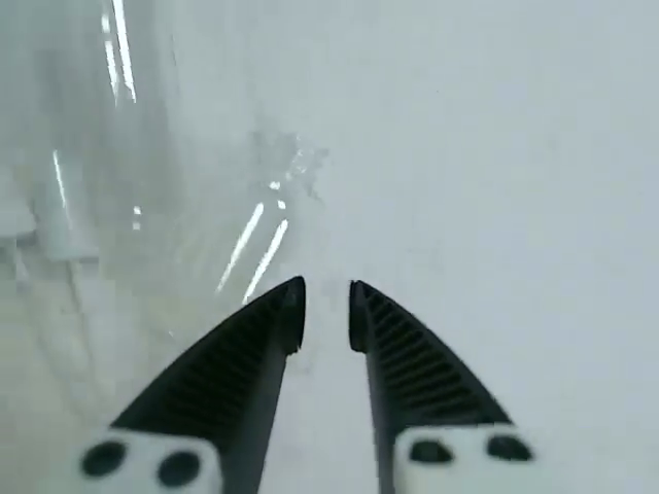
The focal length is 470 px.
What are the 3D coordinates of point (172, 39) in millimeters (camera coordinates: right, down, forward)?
(-64, -86, 199)

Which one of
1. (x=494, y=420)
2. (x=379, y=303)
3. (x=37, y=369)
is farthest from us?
(x=37, y=369)

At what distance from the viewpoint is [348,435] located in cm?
22.2

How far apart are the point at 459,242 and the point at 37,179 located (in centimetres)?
18.7

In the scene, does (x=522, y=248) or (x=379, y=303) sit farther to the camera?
(x=522, y=248)

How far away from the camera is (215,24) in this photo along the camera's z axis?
0.201 metres

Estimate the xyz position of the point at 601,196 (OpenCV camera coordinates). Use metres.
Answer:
(0.133, -0.022, 0.225)

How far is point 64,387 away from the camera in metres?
0.206

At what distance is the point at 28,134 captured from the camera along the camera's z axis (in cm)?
19.6

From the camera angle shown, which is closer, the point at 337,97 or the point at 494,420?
the point at 494,420

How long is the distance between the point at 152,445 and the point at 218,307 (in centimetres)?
13.6

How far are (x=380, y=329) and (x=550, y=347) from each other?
15.0 centimetres

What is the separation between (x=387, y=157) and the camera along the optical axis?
0.213 metres

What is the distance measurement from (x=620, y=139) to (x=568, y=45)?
5.1 cm

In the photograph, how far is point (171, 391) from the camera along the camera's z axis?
93 mm

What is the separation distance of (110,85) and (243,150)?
0.061 m

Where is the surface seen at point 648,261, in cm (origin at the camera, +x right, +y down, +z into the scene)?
(15.9, 1.0, 22.9)

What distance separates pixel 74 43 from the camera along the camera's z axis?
0.196 meters

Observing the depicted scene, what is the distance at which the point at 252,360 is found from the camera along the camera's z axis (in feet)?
0.345

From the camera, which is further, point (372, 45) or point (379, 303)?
point (372, 45)

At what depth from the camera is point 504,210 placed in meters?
0.220

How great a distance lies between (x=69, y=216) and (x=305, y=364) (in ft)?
0.400

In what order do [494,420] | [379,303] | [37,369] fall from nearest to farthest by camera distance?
1. [494,420]
2. [379,303]
3. [37,369]
